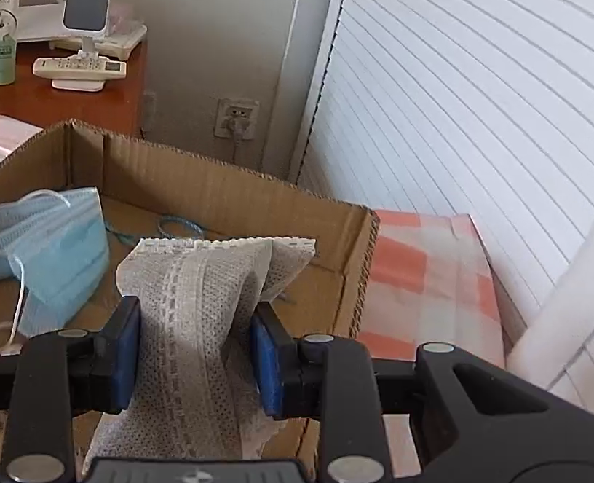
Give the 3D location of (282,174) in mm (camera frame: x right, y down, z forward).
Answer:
(-30, -142, 1155)

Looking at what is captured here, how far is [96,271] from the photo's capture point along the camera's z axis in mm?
327

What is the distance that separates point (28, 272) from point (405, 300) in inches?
10.64

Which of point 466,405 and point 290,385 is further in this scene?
point 290,385

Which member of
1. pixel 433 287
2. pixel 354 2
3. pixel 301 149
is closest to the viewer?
pixel 433 287

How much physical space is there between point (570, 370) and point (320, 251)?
206 mm

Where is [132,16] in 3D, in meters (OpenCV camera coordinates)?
(-0.286, -0.400, 0.877)

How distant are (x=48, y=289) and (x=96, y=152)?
14.2cm

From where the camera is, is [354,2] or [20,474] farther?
[354,2]

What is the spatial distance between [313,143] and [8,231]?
2.525ft

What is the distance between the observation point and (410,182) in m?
0.660

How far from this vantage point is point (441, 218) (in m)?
0.533

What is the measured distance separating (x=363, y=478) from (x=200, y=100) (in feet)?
3.385

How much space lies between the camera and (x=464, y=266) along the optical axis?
0.464 meters

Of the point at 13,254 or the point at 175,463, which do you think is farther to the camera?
the point at 13,254

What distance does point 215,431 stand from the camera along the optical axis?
13.3cm

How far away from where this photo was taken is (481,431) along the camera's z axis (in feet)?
0.240

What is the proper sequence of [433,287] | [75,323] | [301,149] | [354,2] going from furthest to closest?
[301,149]
[354,2]
[433,287]
[75,323]

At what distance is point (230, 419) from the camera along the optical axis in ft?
0.437

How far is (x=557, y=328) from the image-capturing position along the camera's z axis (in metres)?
0.354

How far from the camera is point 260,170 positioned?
3.788 ft

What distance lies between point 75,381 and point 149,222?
12.61 inches

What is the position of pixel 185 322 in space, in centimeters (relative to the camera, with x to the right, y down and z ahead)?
(-2.7, 2.0, 13.3)
